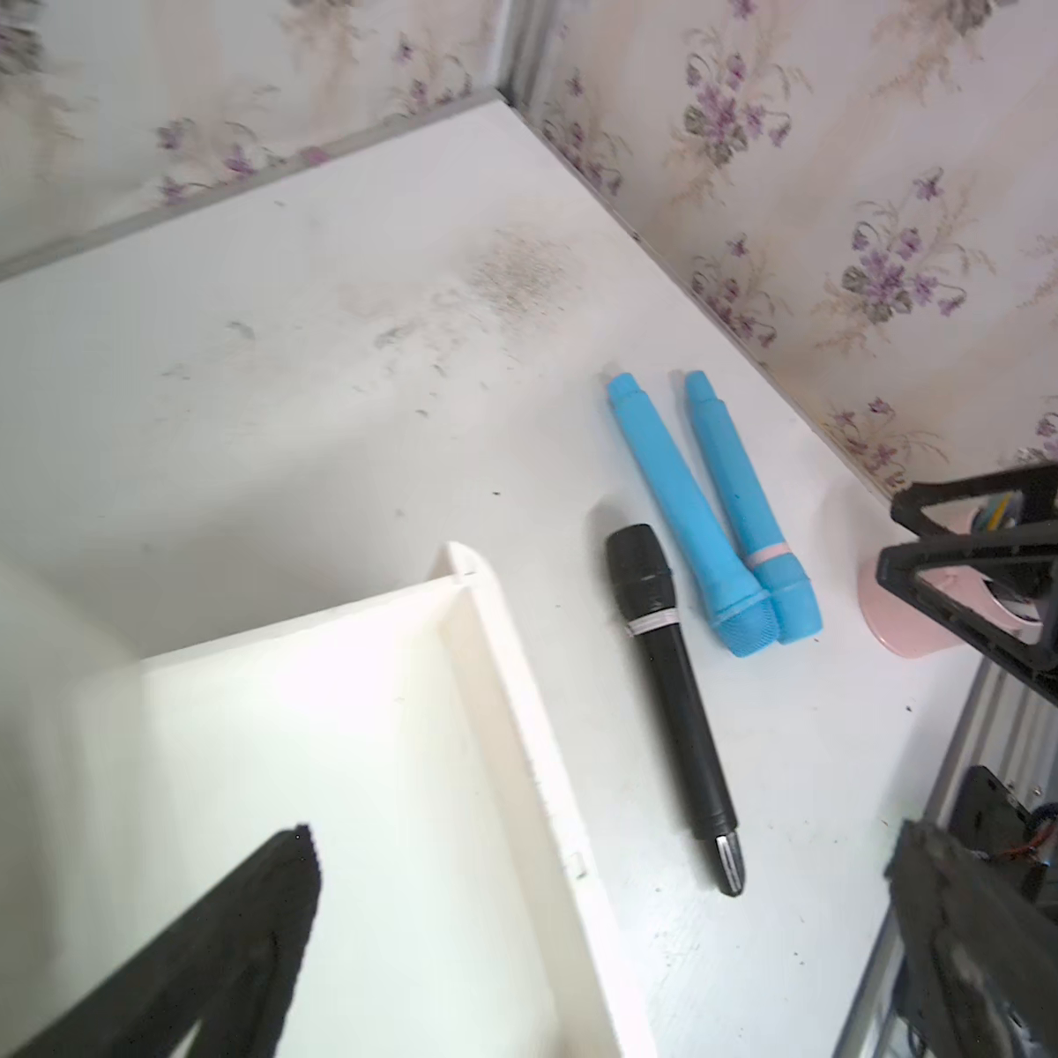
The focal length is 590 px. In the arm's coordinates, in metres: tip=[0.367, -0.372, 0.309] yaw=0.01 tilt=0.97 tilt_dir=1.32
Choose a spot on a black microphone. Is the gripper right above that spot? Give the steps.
Black microphone: pixel (675, 706)
Where the gripper would land: (433, 840)
Offset right in the image ~ 0.152 m
Offset up in the image ~ 0.077 m
Image right, in the arm's axes = (cos(yaw), sin(yaw)) = (cos(0.01), sin(0.01)) = (1.000, 0.010)
Image up, in the arm's axes = (-sin(yaw), cos(yaw)) = (-0.010, 1.000)
Move = offset right * image right + offset up * image up = 0.152 * (1.000, 0.010) + 0.077 * (-0.010, 1.000) = (0.151, 0.079) m
Target = tip + move = (0.367, -0.372) + (0.151, 0.079) = (0.518, -0.293) m
Length of the move = sqrt(0.151**2 + 0.079**2) = 0.170 m
Lined up (within 0.02 m)? 0.170 >= 0.02, so no
